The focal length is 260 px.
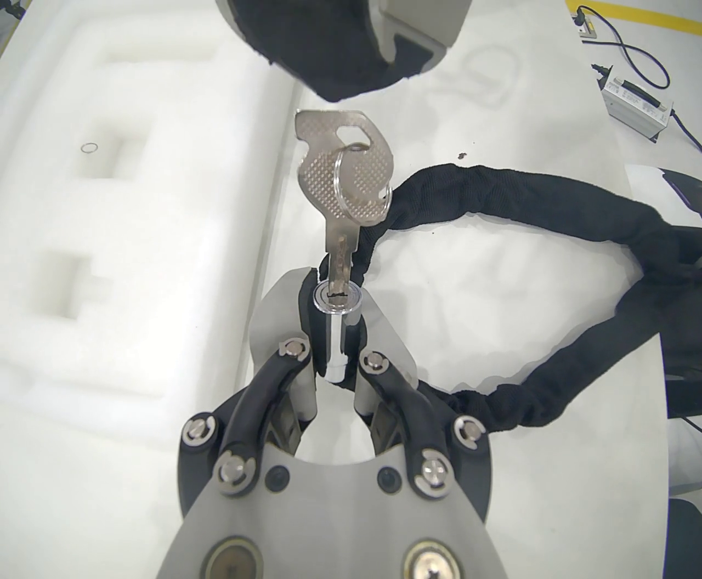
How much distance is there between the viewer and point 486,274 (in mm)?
171

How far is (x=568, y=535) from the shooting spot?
14.0 centimetres

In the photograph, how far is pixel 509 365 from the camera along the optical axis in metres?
0.160

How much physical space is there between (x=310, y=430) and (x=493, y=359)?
121 millimetres

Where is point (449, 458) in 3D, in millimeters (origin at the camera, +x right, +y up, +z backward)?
(30, -43, -67)

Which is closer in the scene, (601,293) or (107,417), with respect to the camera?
(107,417)

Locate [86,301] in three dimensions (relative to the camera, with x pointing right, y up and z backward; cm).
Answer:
(-14.1, -0.4, -14.2)

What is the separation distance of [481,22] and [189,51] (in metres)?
0.246

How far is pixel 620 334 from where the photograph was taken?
0.140m

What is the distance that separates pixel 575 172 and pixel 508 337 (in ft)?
0.450

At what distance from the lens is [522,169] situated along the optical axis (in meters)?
0.185

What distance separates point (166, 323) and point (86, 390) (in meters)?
0.054

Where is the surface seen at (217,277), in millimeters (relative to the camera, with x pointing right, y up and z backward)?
(-61, 9, -135)

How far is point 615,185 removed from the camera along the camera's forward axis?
0.180m

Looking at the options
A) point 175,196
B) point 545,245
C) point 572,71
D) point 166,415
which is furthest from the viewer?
point 572,71

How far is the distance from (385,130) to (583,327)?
0.634 feet

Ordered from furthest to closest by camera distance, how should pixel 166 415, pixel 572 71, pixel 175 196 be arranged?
pixel 572 71 → pixel 175 196 → pixel 166 415

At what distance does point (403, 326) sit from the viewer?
0.167 meters

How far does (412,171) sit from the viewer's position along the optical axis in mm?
187

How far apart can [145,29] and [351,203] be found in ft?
0.814

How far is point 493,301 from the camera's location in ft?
0.551

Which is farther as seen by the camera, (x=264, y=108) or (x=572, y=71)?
(x=572, y=71)

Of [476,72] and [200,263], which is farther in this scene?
[476,72]
